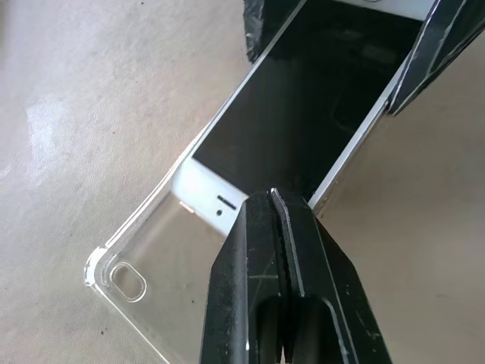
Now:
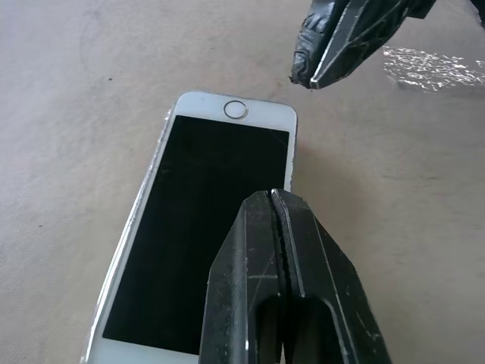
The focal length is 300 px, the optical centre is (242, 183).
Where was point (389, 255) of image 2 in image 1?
[436, 109]
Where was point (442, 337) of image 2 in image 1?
out of view
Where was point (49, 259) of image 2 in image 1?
[124, 152]
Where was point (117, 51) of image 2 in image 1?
out of view
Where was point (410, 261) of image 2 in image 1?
[460, 111]
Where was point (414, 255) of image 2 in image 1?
[466, 105]
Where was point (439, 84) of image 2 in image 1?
out of view
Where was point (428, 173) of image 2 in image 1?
out of view
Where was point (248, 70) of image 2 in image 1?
out of view
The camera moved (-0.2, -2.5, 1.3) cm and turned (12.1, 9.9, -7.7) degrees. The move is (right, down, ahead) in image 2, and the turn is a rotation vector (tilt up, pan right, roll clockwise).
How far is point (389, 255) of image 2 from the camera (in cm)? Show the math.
Same point in image 1: (436, 109)
Lens distortion: small
Without the rotation = (436, 109) rotated by (-12.1, -9.9, 7.7) degrees = (370, 198)
Disparity in y = 198 - 255 = -57 px
Pixels from centre = 198 - 183 = 15 px
Depth = (focal length * move down - pixels from centre * move ahead) / disparity = (300 * (-2.5) - 15 * 1.3) / (-57) = (-750 - 19.5) / (-57) = -769.5 / (-57) = 13.5 cm
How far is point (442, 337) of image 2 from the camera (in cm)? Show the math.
Same point in image 1: out of view, so can't triangulate
Depth ~ 11.2 cm
